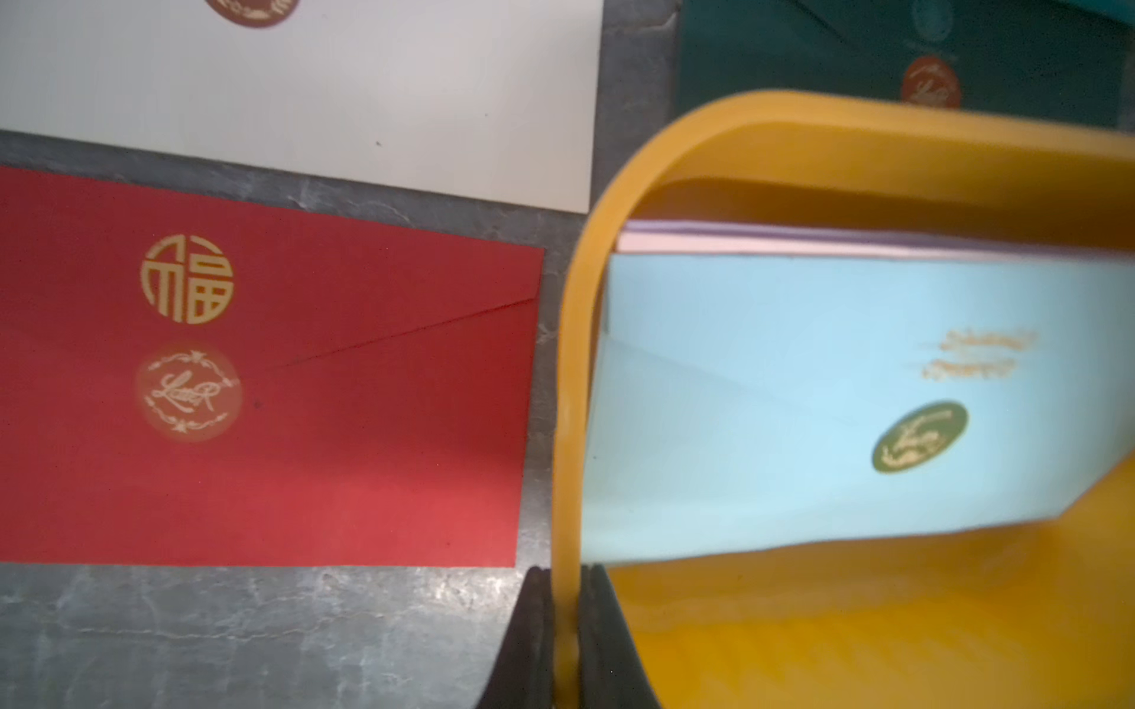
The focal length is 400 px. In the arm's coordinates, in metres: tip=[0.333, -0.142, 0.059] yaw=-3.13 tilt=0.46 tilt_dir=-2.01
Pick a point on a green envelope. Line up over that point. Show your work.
Green envelope: at (1022, 57)
Spot straight below the gripper: (533, 494)
Error right in the picture ≈ 0.214 m
Error up in the picture ≈ 0.166 m
Picture right, in the arm's axes = (cos(yaw), sin(yaw)) = (cos(-3.13), sin(-3.13)) = (-1.000, -0.012)
Picture up, in the arm's axes = (-sin(yaw), cos(yaw)) = (0.012, -1.000)
Move = error right × picture right + error up × picture up = 0.214 × (-1.000, -0.012) + 0.166 × (0.012, -1.000) = (-0.212, -0.169) m
Target = tip + move = (0.333, -0.142) + (-0.212, -0.169) = (0.121, -0.311) m
Distance to move = √((-0.212)² + (-0.169)²) = 0.271 m
Lined up before the move (within 0.02 m)? 0.271 ≥ 0.02, so no
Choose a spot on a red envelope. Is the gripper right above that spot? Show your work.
Red envelope: at (266, 375)
Spot straight below the gripper: (533, 494)
Error right in the picture ≈ -0.086 m
Error up in the picture ≈ 0.044 m
Picture right, in the arm's axes = (cos(yaw), sin(yaw)) = (cos(-3.13), sin(-3.13)) = (-1.000, -0.012)
Picture up, in the arm's axes = (-sin(yaw), cos(yaw)) = (0.012, -1.000)
Move = error right × picture right + error up × picture up = -0.086 × (-1.000, -0.012) + 0.044 × (0.012, -1.000) = (0.087, -0.043) m
Target = tip + move = (0.333, -0.142) + (0.087, -0.043) = (0.420, -0.185) m
Distance to move = √(0.087² + (-0.043)²) = 0.097 m
Lined up (within 0.02 m)? 0.097 ≥ 0.02, so no
